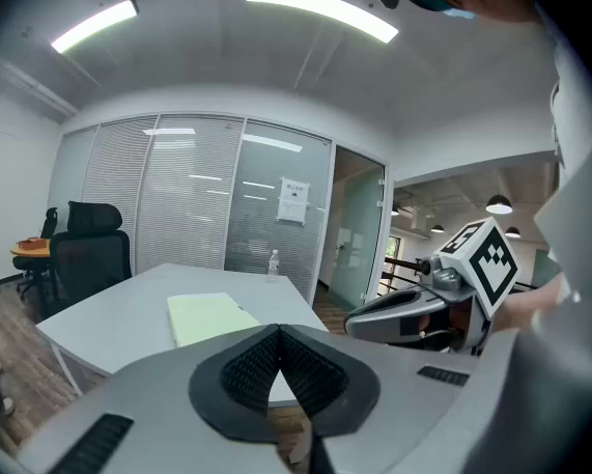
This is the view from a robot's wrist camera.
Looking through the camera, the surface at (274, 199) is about 169 centimetres away.
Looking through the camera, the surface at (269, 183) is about 167 centimetres away.
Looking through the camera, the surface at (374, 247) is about 215 centimetres away.
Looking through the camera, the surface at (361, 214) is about 239 centimetres away.
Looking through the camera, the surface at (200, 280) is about 81 centimetres away.
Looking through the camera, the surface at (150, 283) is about 60 centimetres away.
